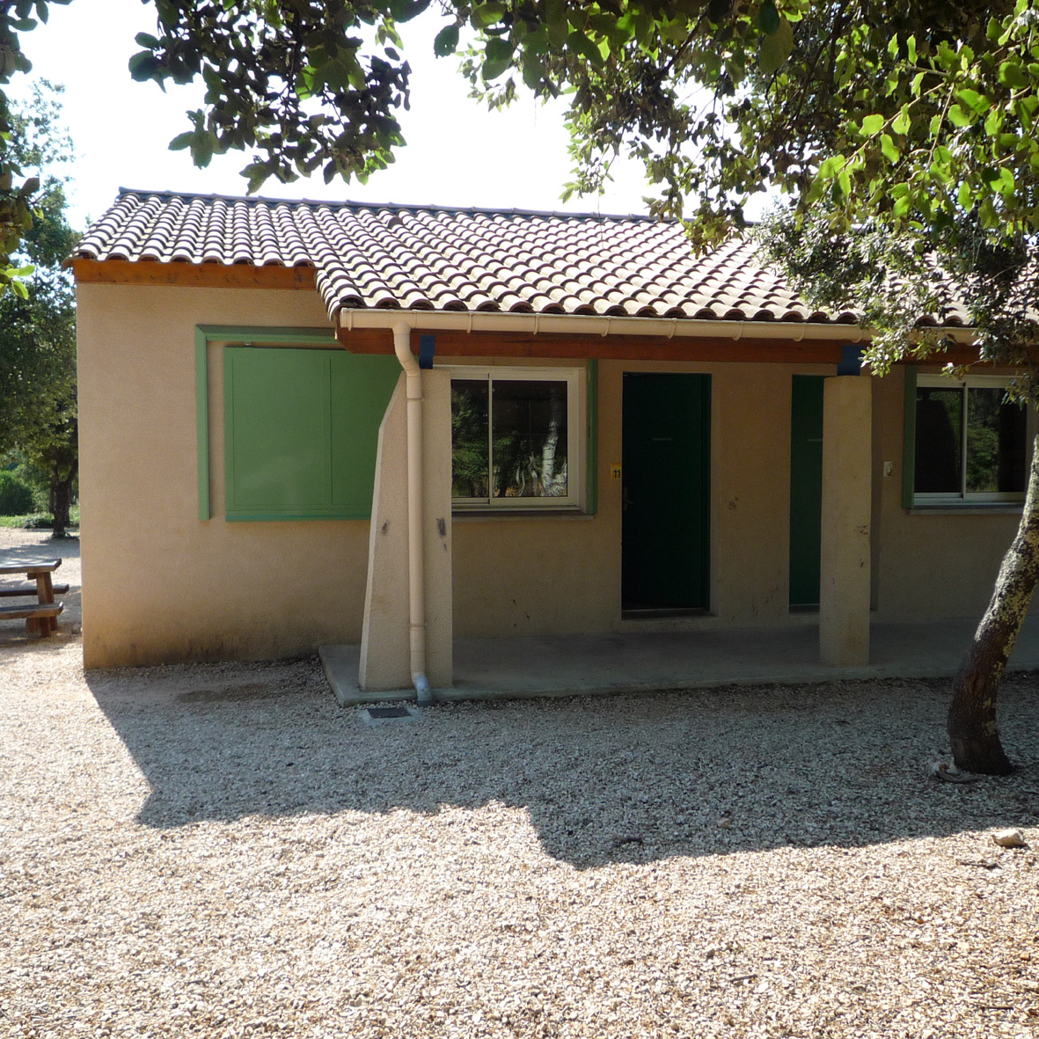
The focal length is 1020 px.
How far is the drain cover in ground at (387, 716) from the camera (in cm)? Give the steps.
Endpoints: (360, 717), (421, 714)
Actual size ~ 37.6 cm
Size in the image = sqrt((421 - 360)**2 + (717 - 714)**2) = 61 px
Depth = focal length * actual size / size in the image = 1020 * 37.6 / 61 = 628.7 cm
